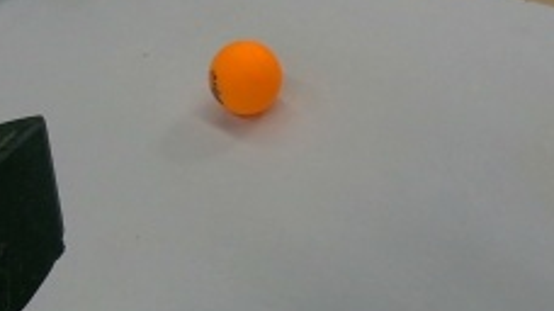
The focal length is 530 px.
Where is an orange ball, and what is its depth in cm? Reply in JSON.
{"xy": [244, 66], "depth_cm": 27.4}
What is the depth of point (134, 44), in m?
0.355
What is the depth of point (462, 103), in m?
0.295
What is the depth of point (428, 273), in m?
0.218
